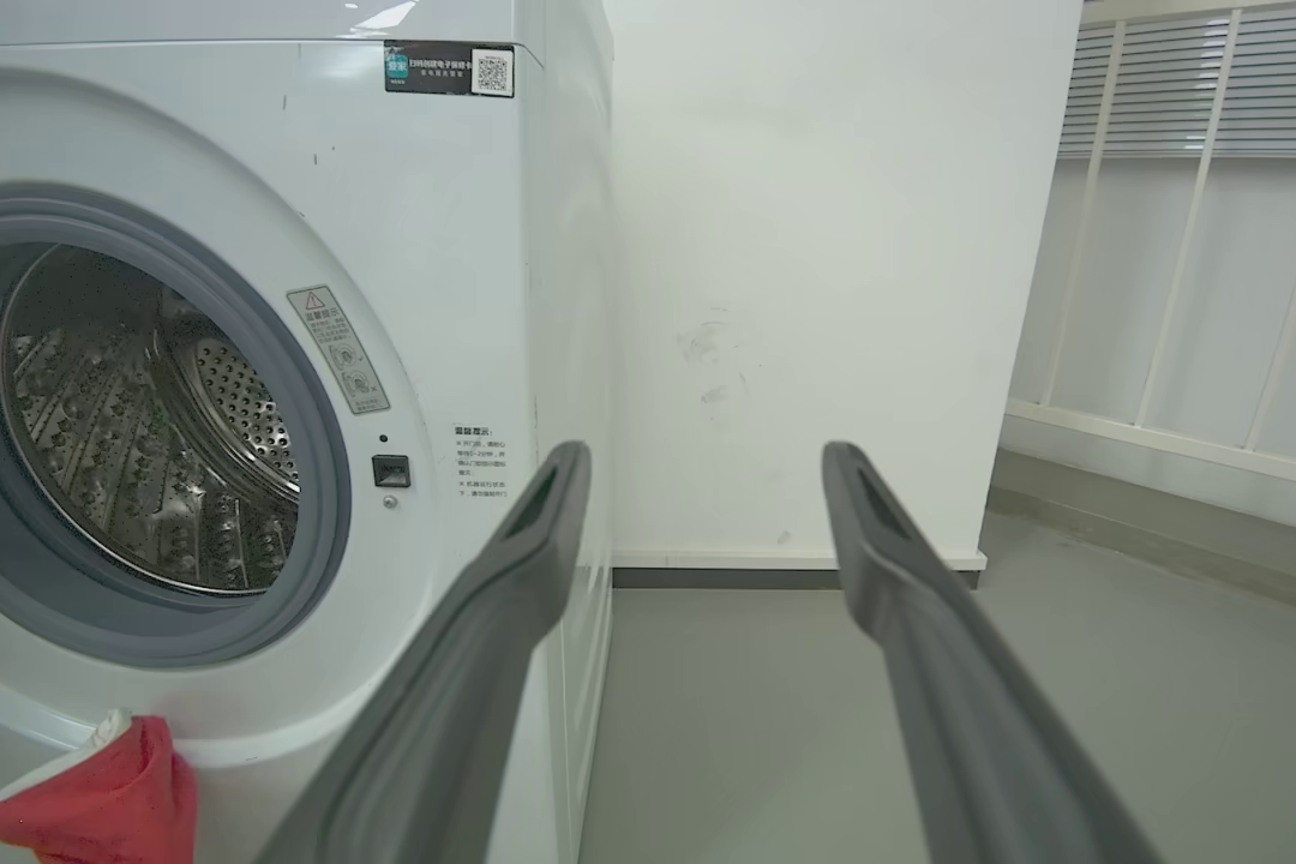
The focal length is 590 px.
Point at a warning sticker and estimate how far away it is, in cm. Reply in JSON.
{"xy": [313, 301], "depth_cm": 35.5}
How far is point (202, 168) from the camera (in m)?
0.324
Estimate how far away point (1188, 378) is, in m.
1.358
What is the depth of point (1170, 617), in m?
1.063
